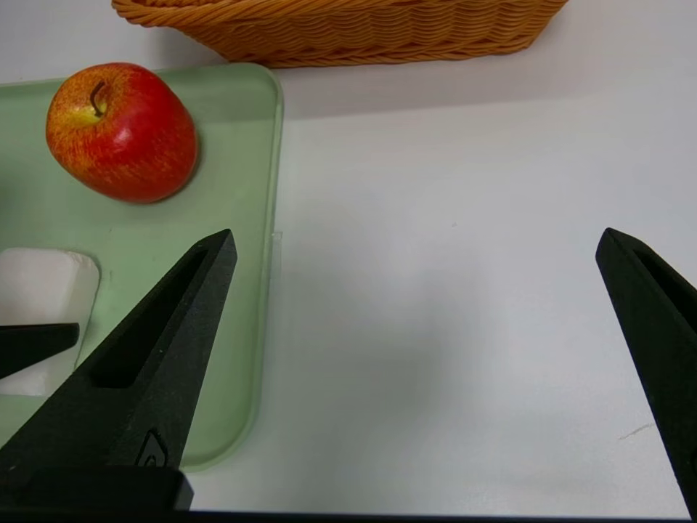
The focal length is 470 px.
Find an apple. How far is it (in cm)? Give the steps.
Location: (123, 144)
Edges: (95, 190), (153, 73)
Apparent size = sqrt((153 - 95)^2 + (190 - 73)^2) = 131 px
Physical size: about 7.5 cm
Distance = focal length * physical size / apparent size = 470 * 7.5 / 131 = 26.9 cm
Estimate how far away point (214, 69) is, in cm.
33.6
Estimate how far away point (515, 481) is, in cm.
23.4
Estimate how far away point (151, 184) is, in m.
0.282
